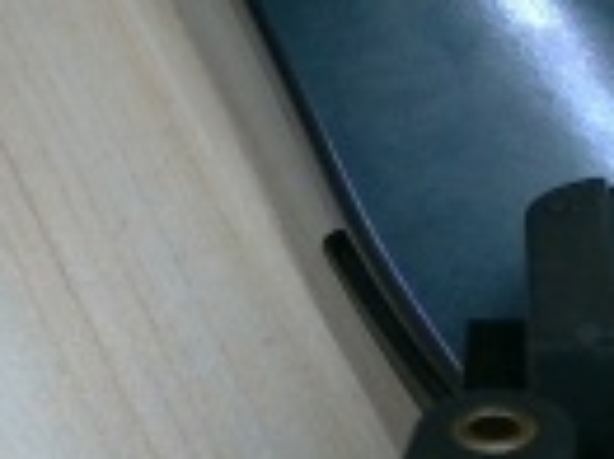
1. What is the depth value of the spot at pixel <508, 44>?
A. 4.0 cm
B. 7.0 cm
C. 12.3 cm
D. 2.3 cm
C
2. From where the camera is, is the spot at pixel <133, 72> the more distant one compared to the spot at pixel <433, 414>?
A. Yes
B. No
A
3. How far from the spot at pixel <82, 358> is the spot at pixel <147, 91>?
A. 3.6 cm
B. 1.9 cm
A
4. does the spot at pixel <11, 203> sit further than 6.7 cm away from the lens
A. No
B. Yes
B
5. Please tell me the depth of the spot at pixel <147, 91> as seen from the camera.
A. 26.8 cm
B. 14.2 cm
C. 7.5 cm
B
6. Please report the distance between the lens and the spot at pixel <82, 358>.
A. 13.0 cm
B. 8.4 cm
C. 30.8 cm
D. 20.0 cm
A
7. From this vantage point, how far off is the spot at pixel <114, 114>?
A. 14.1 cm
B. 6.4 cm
A
